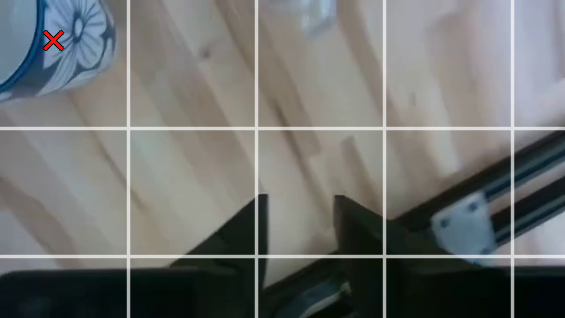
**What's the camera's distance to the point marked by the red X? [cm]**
around 11.3 cm

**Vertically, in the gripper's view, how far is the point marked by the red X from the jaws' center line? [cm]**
up: 6.0 cm

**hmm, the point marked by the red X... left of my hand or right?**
left

